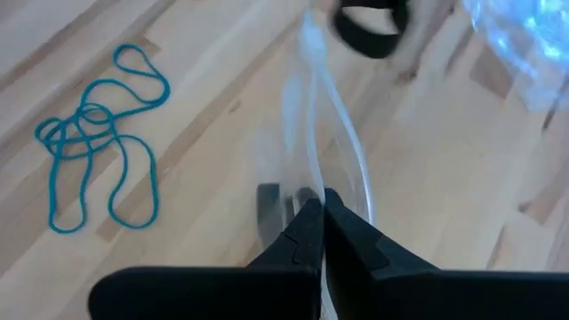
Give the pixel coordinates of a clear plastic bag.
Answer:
[324,116]

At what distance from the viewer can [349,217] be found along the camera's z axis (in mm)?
86

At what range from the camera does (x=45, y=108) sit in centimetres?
24.6

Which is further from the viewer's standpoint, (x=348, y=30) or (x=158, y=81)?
(x=348, y=30)

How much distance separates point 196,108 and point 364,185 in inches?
6.51

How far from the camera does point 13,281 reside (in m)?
0.205

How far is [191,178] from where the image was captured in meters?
0.239

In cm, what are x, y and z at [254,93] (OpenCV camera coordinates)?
(-3.0, -6.4, 26.9)

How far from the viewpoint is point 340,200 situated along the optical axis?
0.103m

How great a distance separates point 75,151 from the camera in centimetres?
23.6

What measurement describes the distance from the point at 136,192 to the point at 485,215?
29.9cm

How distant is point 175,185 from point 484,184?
0.897 feet

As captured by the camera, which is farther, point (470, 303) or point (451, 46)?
point (451, 46)

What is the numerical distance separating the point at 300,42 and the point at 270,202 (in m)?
0.166

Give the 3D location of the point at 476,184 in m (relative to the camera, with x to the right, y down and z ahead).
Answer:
(0.173, 0.020, 0.260)

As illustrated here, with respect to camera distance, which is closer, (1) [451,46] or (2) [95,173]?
(2) [95,173]

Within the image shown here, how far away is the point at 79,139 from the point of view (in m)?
0.240

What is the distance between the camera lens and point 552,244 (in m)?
0.249
